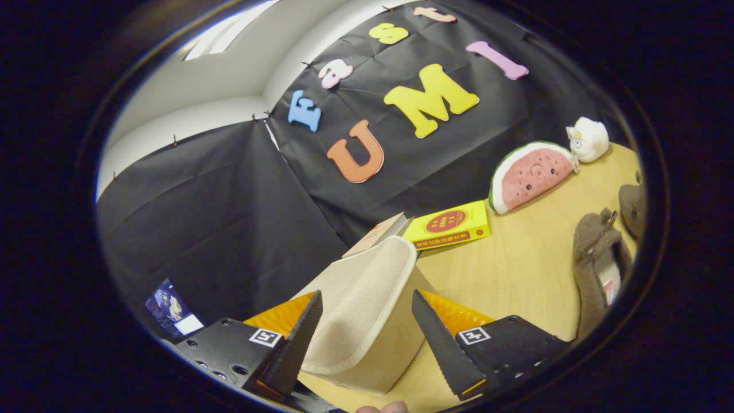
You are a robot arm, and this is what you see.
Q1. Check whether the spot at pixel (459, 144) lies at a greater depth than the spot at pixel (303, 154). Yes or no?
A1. No.

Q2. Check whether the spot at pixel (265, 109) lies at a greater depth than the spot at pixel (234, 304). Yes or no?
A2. Yes.

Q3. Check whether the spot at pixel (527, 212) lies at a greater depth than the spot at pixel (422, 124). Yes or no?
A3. No.

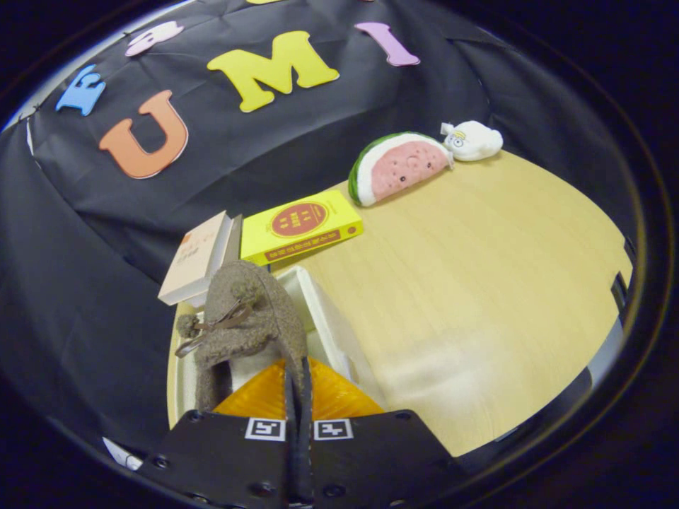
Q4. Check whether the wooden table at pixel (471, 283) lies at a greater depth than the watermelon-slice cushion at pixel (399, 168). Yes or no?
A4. No.

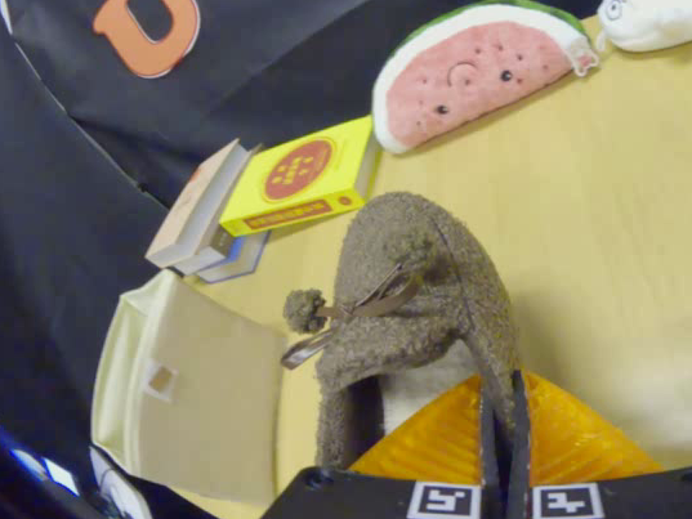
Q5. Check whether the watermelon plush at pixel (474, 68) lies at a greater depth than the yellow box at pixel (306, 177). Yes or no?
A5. No.

